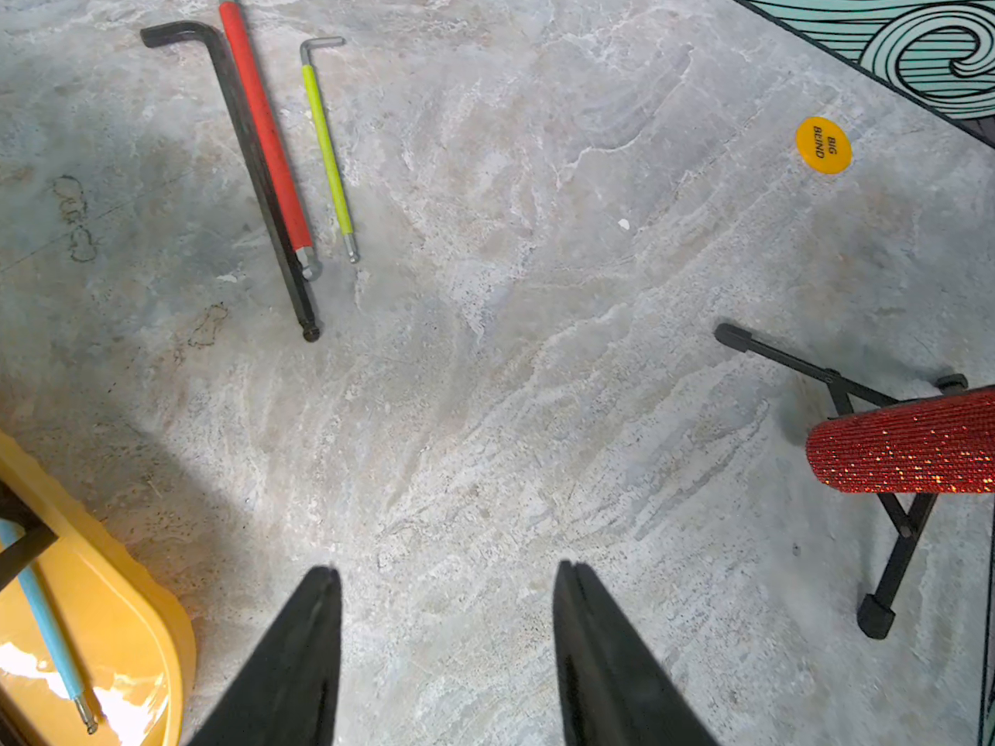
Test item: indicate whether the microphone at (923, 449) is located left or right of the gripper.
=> Right.
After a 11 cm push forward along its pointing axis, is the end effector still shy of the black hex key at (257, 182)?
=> Yes.
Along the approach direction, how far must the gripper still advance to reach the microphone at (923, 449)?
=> About 13.0 cm.
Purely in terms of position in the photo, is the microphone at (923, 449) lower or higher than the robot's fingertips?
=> Higher.
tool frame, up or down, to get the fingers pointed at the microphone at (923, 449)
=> Down.
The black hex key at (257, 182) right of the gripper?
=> No.
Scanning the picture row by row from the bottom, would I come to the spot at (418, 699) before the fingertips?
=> Yes.
